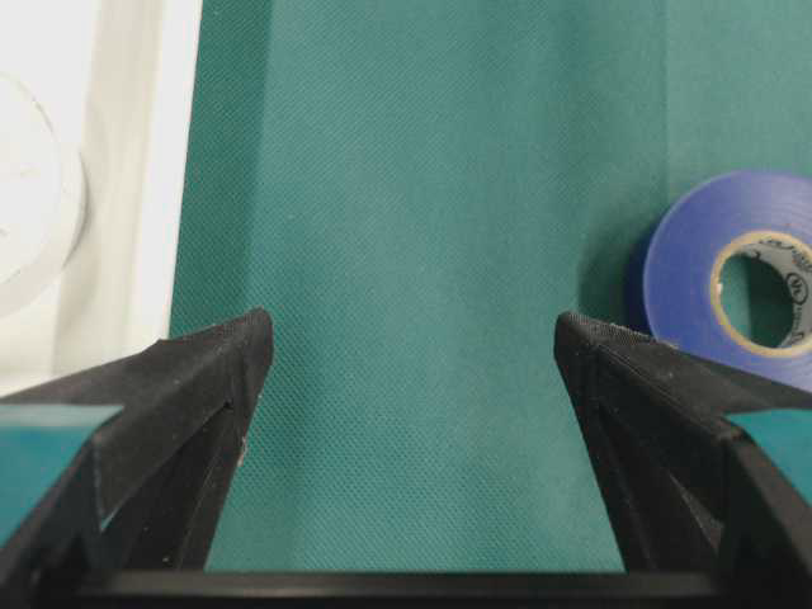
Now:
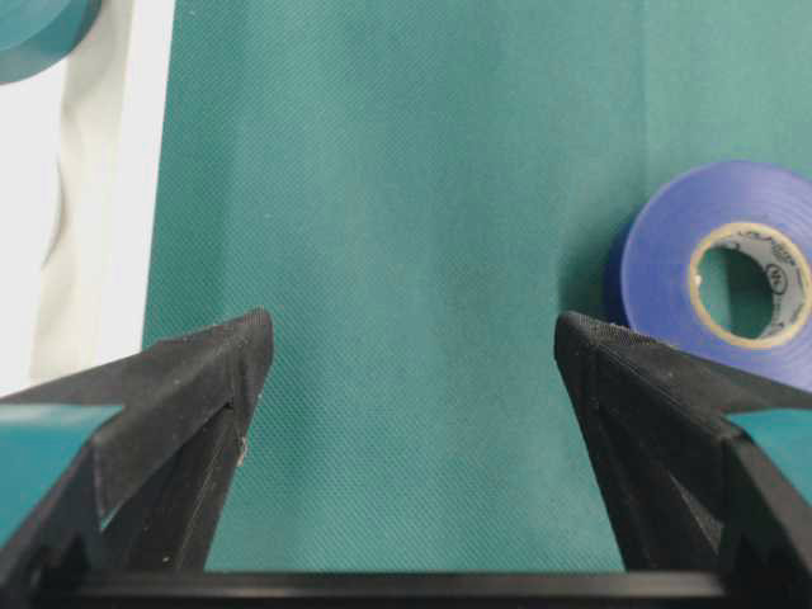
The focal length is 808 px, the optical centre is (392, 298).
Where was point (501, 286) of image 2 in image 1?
[522, 290]
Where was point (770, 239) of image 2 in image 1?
[792, 248]
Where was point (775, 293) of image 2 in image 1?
[796, 303]
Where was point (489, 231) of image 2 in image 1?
[510, 235]
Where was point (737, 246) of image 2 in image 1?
[758, 255]
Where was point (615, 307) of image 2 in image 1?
[637, 314]
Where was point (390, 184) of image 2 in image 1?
[411, 187]
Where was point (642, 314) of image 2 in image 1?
[663, 320]
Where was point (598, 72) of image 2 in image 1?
[620, 79]
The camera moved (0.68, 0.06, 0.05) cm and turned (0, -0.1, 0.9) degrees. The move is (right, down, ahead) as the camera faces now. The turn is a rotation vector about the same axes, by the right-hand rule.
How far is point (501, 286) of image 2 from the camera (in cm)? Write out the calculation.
Same point in image 1: (522, 290)
Lens distortion: small
Without the rotation = (522, 290) rotated by (0, 0.1, -0.9) degrees = (523, 288)
Shift in x = 523 - 501 = 22 px
Pixels from centre = 523 - 392 = 131 px
Depth = (focal length * move right - pixels from centre * move ahead) / shift = (808 * 0.68 - 131 * 0.05) / 22 = (549.44 - 6.55) / 22 = 542.89 / 22 = 24.7 cm
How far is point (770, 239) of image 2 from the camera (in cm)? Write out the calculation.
Same point in image 1: (792, 248)
Lens distortion: small
Without the rotation = (792, 248) rotated by (0, 0.1, -0.9) degrees = (793, 242)
Shift in x = 793 - 770 = 23 px
Pixels from centre = 793 - 392 = 401 px
Depth = (focal length * move right - pixels from centre * move ahead) / shift = (808 * 0.68 - 401 * 0.05) / 23 = (549.44 - 20.05) / 23 = 529.39 / 23 = 23.0 cm
